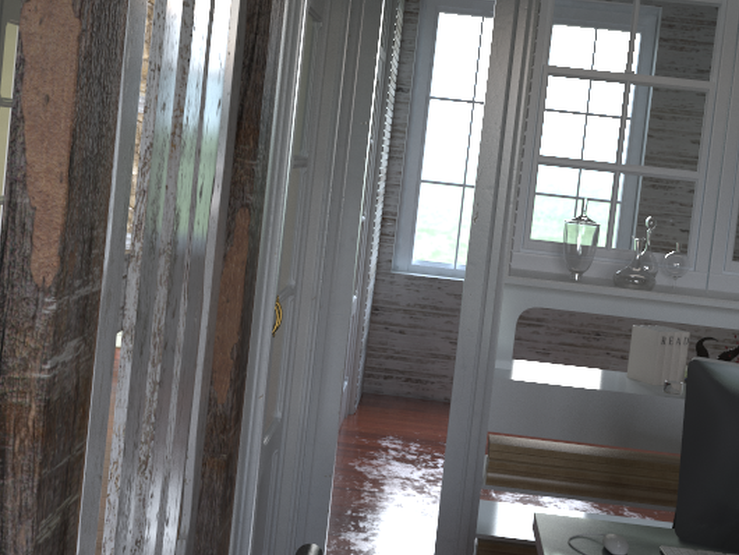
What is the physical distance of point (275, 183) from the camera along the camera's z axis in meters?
2.89

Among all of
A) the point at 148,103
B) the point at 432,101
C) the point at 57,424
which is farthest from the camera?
the point at 432,101

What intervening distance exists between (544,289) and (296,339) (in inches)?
36.4

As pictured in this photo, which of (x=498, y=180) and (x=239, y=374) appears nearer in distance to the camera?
(x=239, y=374)

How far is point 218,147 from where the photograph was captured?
2.46m

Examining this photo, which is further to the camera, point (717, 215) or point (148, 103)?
point (717, 215)

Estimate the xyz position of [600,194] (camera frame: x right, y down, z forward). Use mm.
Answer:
(845, -304, 4497)

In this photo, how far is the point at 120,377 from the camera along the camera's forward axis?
189 cm

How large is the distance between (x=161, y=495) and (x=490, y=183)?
2.15m

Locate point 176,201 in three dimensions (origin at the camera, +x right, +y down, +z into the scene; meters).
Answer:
(-0.32, -0.13, 2.07)

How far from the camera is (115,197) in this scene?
1686 mm

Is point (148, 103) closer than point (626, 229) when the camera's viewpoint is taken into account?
Yes

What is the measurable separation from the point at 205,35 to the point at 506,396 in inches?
93.5

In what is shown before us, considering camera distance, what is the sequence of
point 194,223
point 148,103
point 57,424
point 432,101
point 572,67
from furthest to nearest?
point 432,101, point 572,67, point 194,223, point 148,103, point 57,424

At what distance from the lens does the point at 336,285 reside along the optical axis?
423 cm

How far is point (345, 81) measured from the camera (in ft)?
13.6

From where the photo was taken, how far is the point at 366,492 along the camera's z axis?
5770 mm

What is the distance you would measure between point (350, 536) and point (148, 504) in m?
3.07

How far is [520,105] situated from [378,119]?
3.03 metres

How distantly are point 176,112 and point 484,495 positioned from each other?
13.8 feet

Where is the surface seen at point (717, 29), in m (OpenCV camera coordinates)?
(1.26, -0.89, 4.41)

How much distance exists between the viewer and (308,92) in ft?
12.7

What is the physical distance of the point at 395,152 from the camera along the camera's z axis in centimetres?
793
